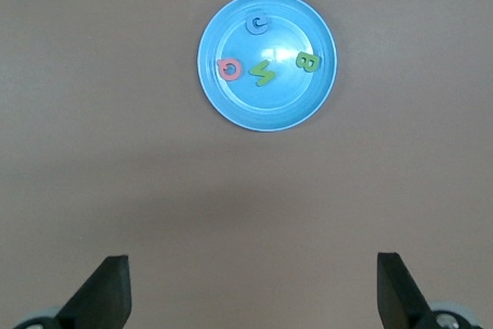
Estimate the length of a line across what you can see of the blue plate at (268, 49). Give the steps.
True size ~ 20.0 cm
Edges: (197, 61), (336, 61)
Apparent size = 336 - 197 = 139 px
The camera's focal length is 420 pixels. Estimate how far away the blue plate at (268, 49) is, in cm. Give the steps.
Depth = focal length * true size / apparent size = 420 * 20.0 / 139 = 60.4 cm
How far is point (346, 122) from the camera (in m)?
0.627
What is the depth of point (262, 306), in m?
0.632
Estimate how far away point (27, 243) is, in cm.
62.7
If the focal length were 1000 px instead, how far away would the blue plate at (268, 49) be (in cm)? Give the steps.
Depth = focal length * true size / apparent size = 1000 * 20.0 / 139 = 143.9 cm
